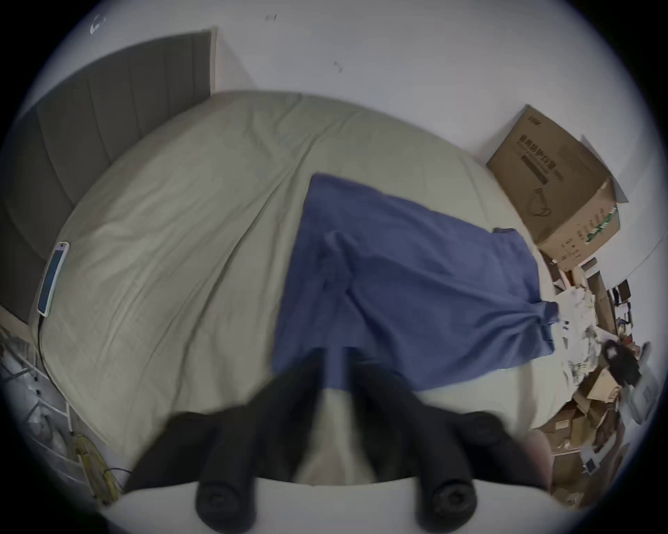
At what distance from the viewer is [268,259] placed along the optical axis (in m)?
0.21

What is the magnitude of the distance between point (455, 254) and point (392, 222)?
12.0 centimetres

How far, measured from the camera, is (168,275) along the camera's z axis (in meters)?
0.17

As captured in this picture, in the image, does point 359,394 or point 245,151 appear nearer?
point 359,394

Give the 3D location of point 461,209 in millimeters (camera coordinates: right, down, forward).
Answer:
(290, -134, 379)

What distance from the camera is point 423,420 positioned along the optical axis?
0.05 m

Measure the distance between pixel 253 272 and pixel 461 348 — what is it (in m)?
0.27

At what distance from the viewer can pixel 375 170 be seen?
1.140ft

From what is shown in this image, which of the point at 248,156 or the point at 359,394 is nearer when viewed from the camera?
the point at 359,394

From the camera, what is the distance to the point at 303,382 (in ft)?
0.24

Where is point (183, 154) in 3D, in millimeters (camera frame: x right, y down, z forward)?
(-282, -213, 258)

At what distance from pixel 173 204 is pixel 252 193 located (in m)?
0.12

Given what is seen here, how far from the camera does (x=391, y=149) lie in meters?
0.42

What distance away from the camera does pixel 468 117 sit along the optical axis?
24.77 inches

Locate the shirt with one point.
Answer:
(416, 282)

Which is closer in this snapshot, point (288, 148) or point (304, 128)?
point (288, 148)

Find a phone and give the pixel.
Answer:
[54, 278]

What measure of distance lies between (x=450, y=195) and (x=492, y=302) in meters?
0.27

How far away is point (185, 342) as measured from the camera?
153mm
